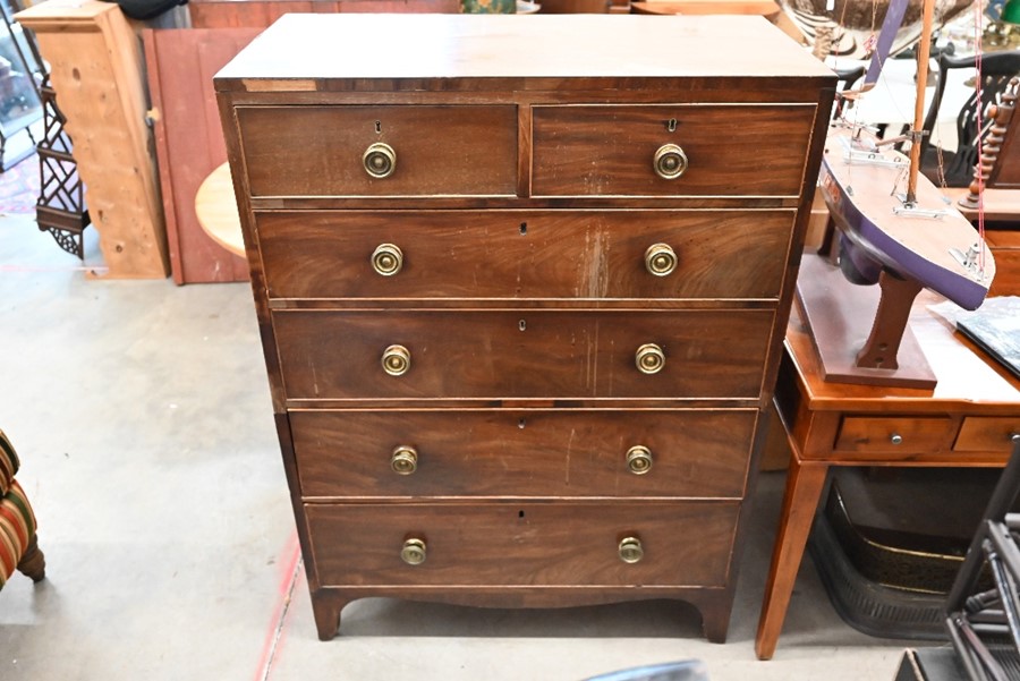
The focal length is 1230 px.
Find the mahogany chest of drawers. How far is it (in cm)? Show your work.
Position in the image: (520, 296)
Opposite edges: (511, 604), (529, 19)
Size in pixels = √((529 - 511)² + (604 - 19)²) = 585 px
Real size ≈ 113.5 cm
Distance from the camera = focal length × real size / size in pixels = 1230 × 113.5 / 585 = 238.6 cm
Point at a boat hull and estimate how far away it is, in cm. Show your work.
Position in the image: (901, 231)
Opposite edges: (824, 161), (985, 295)
Size in pixels = √((985 - 824)² + (295 - 161)²) = 209 px
Real size ≈ 40.4 cm
Distance from the camera = focal length × real size / size in pixels = 1230 × 40.4 / 209 = 237.8 cm
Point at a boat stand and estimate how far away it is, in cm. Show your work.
Position in the image: (851, 331)
Opposite edges: (800, 267), (931, 389)
Size in pixels = √((931 - 800)² + (389 - 267)²) = 179 px
Real size ≈ 36.4 cm
Distance from the camera = focal length × real size / size in pixels = 1230 × 36.4 / 179 = 250.1 cm
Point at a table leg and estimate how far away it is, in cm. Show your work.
Position in the image: (789, 550)
Opposite edges: (762, 658), (809, 464)
Size in pixels = √((809 - 762)² + (658 - 464)²) = 200 px
Real size ≈ 44.1 cm
Distance from the camera = focal length × real size / size in pixels = 1230 × 44.1 / 200 = 271.2 cm
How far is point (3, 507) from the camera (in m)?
2.85
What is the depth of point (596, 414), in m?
2.54
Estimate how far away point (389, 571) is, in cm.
280.6
